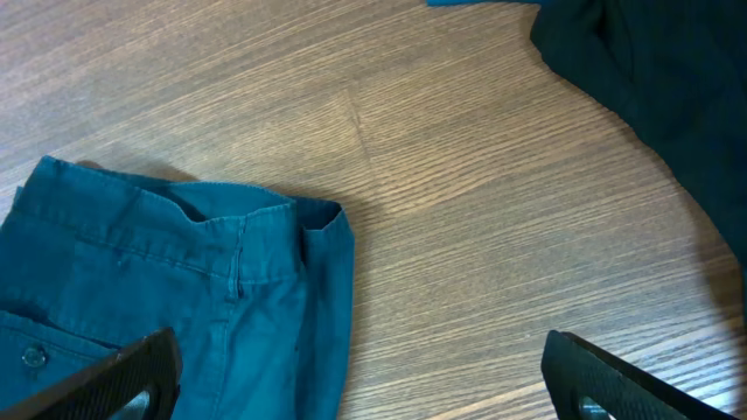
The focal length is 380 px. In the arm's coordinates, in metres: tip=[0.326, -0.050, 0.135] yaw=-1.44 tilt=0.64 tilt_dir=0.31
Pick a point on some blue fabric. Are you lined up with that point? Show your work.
Blue fabric: pixel (138, 254)
Spot straight below the gripper: (400, 310)
Gap right in the picture ≈ -0.186 m
Gap up in the picture ≈ 0.035 m
Picture right, in the arm's axes = (cos(yaw), sin(yaw)) = (cos(-1.44), sin(-1.44)) = (0.130, -0.991)
Picture up, in the arm's axes = (-sin(yaw), cos(yaw)) = (0.991, 0.130)
Move = gap right · picture right + gap up · picture up = -0.186 · (0.130, -0.991) + 0.035 · (0.991, 0.130) = (0.011, 0.189) m
Goal = tip + move = (0.326, -0.050) + (0.011, 0.189) = (0.337, 0.139) m
Length of the move = √(0.011² + 0.189²) = 0.189 m
Lined up (within 0.02 m)? 0.189 ≥ 0.02, so no
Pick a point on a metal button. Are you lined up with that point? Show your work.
Metal button: pixel (35, 356)
Spot straight below the gripper: (400, 310)
Gap right in the picture ≈ -0.261 m
Gap up in the picture ≈ -0.036 m
Picture right, in the arm's axes = (cos(yaw), sin(yaw)) = (cos(-1.44), sin(-1.44)) = (0.130, -0.991)
Picture up, in the arm's axes = (-sin(yaw), cos(yaw)) = (0.991, 0.130)
Move = gap right · picture right + gap up · picture up = -0.261 · (0.130, -0.991) + (-0.036) · (0.991, 0.130) = (-0.070, 0.254) m
Goal = tip + move = (0.326, -0.050) + (-0.070, 0.254) = (0.256, 0.204) m
Length of the move = √((-0.070)² + 0.254²) = 0.263 m
Lined up (within 0.02 m)? 0.263 ≥ 0.02, so no
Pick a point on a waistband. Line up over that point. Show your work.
Waistband: pixel (231, 231)
Spot straight below the gripper: (400, 310)
Gap right in the picture ≈ -0.113 m
Gap up in the picture ≈ 0.050 m
Picture right, in the arm's axes = (cos(yaw), sin(yaw)) = (cos(-1.44), sin(-1.44)) = (0.130, -0.991)
Picture up, in the arm's axes = (-sin(yaw), cos(yaw)) = (0.991, 0.130)
Move = gap right · picture right + gap up · picture up = -0.113 · (0.130, -0.991) + 0.050 · (0.991, 0.130) = (0.035, 0.118) m
Goal = tip + move = (0.326, -0.050) + (0.035, 0.118) = (0.361, 0.068) m
Length of the move = √(0.035² + 0.118²) = 0.123 m
Lined up before moving (within 0.02 m)? 0.123 ≥ 0.02, so no
